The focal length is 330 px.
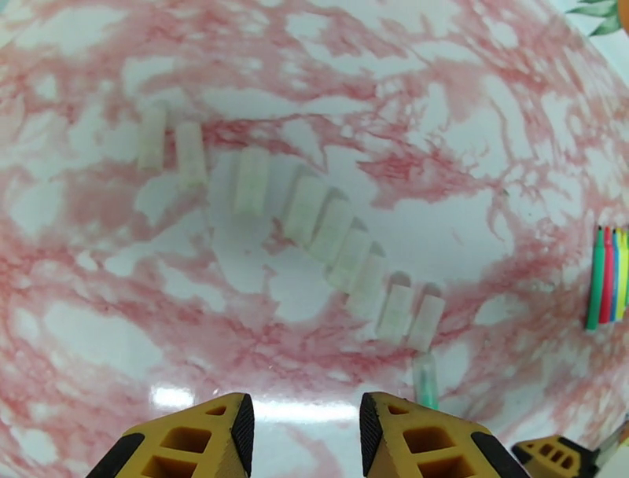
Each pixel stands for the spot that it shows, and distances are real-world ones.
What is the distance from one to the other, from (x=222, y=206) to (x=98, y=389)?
14.1 centimetres

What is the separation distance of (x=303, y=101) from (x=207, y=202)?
0.274 ft

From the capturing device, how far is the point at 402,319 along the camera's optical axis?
204 mm

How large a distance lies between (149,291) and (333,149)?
0.135 m

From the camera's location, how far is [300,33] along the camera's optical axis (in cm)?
19.0

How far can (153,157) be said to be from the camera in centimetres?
17.1

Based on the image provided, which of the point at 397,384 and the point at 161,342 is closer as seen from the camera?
the point at 161,342

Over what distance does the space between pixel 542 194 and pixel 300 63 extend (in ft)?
0.755

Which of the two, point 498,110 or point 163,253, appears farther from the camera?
point 498,110

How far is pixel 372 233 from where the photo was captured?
200 mm

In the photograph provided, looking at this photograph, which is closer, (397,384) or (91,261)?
(91,261)

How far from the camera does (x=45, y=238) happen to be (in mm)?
155

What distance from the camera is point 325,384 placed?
193mm

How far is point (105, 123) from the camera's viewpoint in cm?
16.4

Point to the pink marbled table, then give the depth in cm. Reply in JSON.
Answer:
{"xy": [472, 117], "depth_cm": 21.9}

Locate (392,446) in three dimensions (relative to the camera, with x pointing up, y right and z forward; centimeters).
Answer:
(-4.4, 1.9, 6.1)

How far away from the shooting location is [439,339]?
212 millimetres

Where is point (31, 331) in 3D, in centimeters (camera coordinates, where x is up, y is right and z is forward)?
(-5.7, -17.9, 15.0)
